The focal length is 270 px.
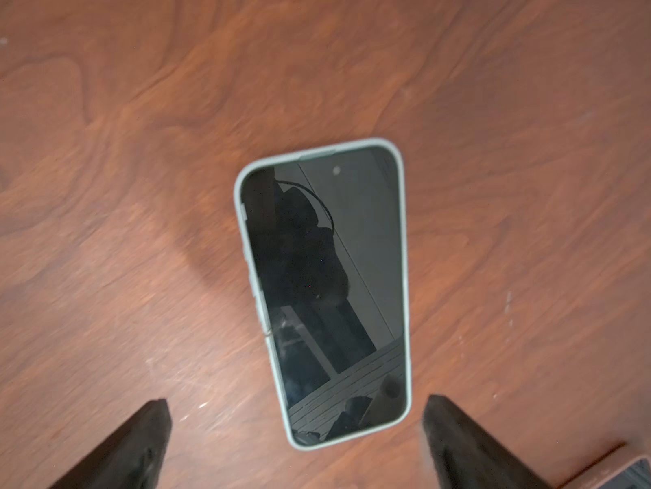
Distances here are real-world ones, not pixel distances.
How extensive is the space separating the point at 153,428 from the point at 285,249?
7.8cm

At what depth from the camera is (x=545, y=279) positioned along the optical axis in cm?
17.9

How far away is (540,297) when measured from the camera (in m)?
0.182

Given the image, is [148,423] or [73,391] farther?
[73,391]

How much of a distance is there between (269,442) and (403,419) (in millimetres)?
83

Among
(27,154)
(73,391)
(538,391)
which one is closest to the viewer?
(27,154)

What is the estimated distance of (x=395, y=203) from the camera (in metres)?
0.136

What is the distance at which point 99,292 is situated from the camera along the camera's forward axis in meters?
0.114

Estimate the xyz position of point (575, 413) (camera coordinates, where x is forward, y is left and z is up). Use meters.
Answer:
(0.222, -0.187, -0.119)

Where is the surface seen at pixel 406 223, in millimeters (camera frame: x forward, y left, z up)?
(145, -41, 10)

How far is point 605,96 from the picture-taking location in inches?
6.19

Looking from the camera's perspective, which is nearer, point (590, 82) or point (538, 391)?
point (590, 82)

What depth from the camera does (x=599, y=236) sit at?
182mm

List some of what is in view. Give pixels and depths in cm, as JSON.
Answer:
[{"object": "phone", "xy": [323, 292], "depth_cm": 13.6}]

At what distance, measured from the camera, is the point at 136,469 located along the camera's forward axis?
7.0 centimetres

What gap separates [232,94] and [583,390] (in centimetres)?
29.7

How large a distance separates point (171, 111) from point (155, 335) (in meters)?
0.096

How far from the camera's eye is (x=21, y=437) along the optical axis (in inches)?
4.72
